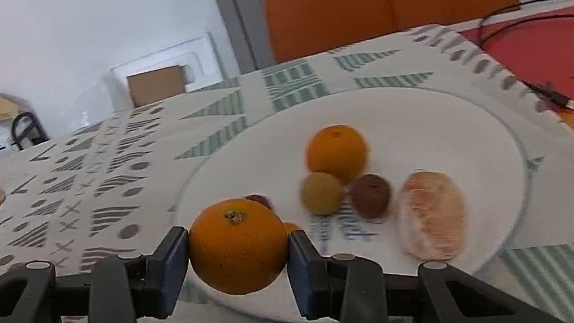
> If this photo were rotated 180 degrees, would the peeled segment end up left of centre?
yes
> If things can only be pushed rightward in the camera's view, which of the peeled segment or the greenish fruit at pixel 322,193 should be pushed to widen the gap between them?
the peeled segment
